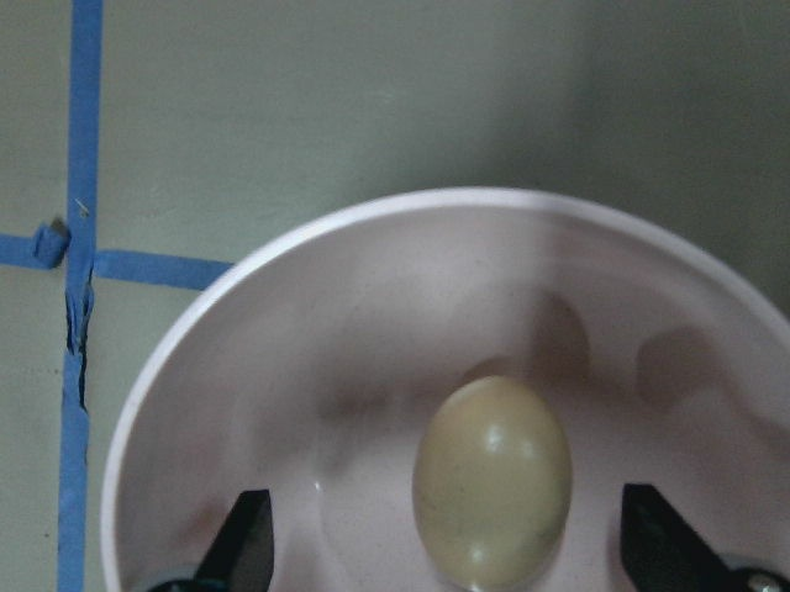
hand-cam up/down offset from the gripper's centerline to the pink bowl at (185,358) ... 5 centimetres up
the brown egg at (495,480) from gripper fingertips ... 2 centimetres
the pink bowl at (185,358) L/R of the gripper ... left
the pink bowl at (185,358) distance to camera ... 12 centimetres
